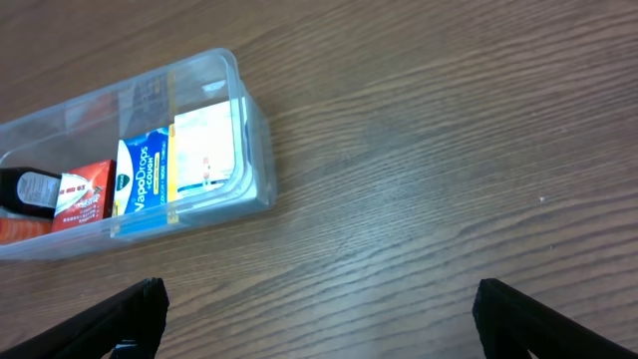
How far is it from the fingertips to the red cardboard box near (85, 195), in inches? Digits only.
14.0
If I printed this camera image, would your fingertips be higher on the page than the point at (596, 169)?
no
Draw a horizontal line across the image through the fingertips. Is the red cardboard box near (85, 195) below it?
no
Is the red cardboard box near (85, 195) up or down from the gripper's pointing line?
down
